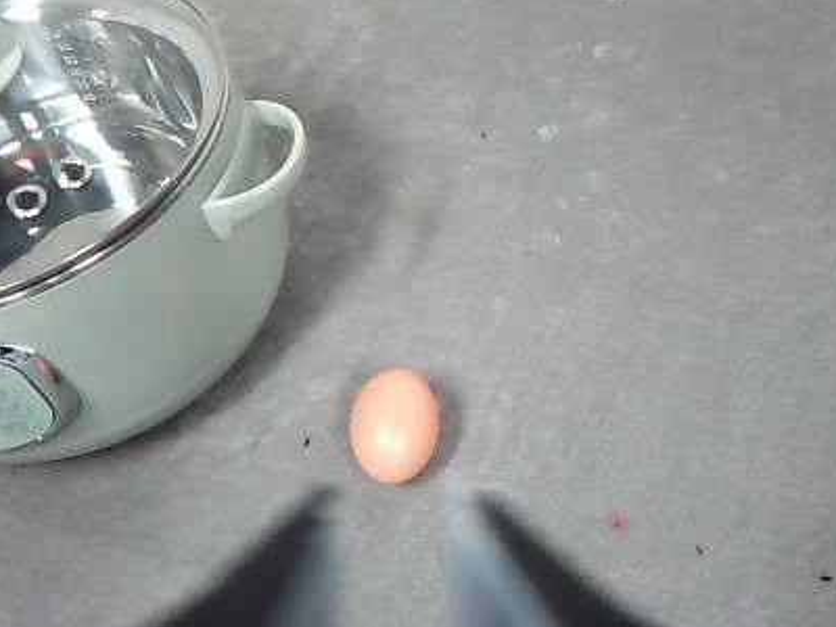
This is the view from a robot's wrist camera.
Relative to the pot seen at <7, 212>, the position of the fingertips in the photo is lower.
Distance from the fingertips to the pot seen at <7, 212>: 44.6 cm.
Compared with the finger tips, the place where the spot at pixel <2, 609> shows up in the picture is lower.
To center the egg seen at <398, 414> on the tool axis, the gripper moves 0.6 cm left and 12.5 cm down.
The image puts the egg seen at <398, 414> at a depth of 43.6 cm.
